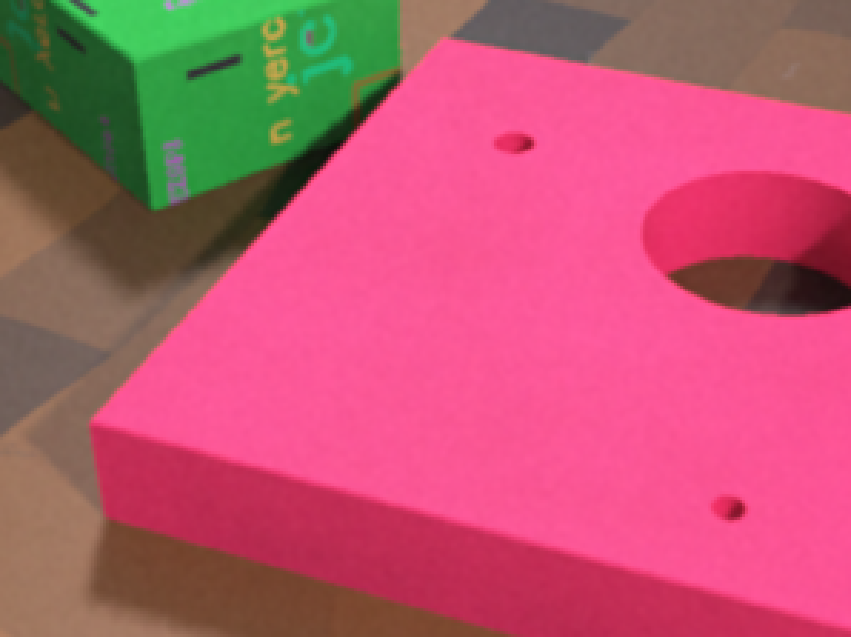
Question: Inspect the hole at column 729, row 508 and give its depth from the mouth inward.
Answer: about 0.003 m

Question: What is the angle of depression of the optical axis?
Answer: about 37 deg

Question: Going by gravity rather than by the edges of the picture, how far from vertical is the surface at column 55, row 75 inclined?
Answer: about 0 deg

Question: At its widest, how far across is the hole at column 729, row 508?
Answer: about 0.006 m

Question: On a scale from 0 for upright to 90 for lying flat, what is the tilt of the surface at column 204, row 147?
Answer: about 0 deg

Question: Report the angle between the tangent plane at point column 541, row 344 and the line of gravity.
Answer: about 90 deg

